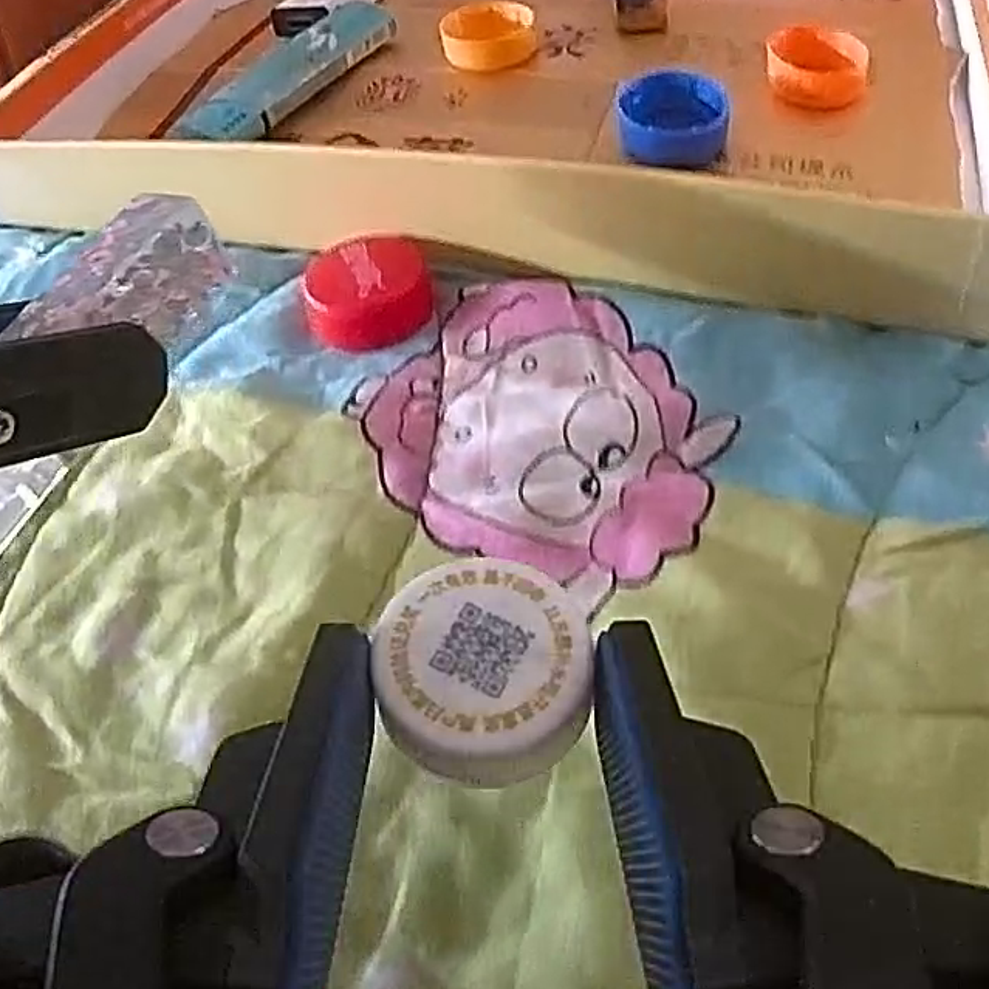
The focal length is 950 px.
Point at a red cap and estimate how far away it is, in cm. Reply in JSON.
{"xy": [364, 291], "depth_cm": 21.1}
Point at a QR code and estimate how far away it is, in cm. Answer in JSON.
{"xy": [477, 647], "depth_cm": 12.1}
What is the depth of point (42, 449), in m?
0.132
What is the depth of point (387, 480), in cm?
18.9
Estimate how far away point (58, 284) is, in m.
0.161
